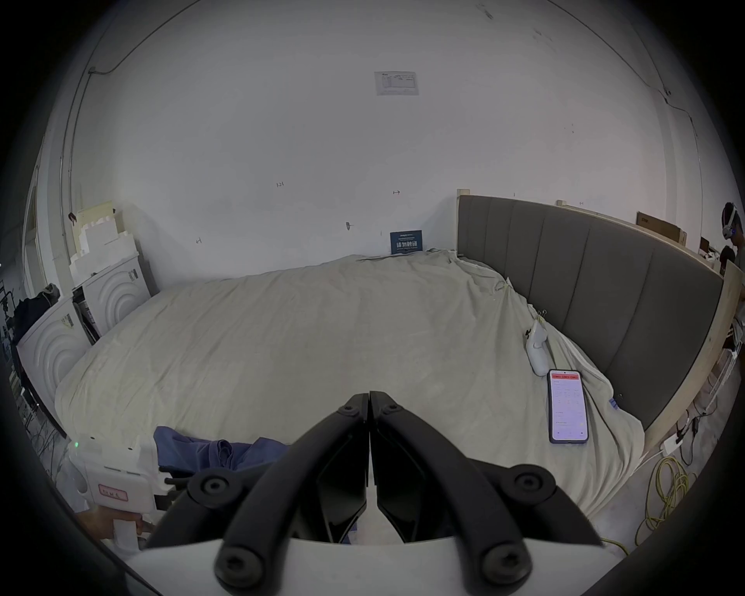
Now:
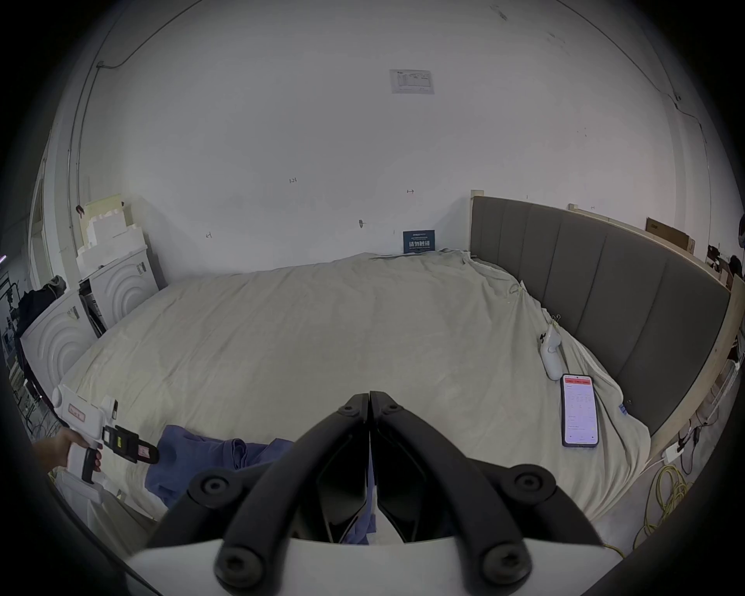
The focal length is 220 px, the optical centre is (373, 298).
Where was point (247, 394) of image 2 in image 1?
[235, 396]
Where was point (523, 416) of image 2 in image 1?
[508, 413]
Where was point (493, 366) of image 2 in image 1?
[477, 363]
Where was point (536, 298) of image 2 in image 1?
[521, 294]
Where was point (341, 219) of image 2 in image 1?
[328, 221]
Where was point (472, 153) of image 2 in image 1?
[457, 152]
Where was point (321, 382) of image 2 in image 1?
[305, 382]
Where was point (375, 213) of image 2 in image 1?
[361, 215]
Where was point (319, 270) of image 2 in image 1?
[307, 273]
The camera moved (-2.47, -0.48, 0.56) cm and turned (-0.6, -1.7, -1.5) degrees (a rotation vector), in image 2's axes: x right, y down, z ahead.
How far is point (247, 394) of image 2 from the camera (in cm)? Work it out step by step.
In image 1: (235, 396)
Lens distortion: too large to triangulate
Depth by eye ~ 38.6 cm
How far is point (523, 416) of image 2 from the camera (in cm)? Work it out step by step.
In image 1: (508, 413)
Lens distortion: too large to triangulate
Depth by eye ~ 28.8 cm
